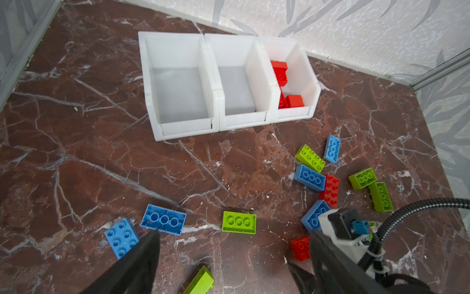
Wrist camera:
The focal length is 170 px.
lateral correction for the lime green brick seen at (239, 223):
right
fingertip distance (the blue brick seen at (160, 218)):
220 mm
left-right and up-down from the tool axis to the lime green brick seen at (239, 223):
right: 12 mm / down: 173 mm
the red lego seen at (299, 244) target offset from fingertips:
right: 128 mm / down: 210 mm / forward: 140 mm
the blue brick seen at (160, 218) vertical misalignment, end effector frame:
down: 132 mm
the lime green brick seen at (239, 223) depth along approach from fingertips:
156 mm
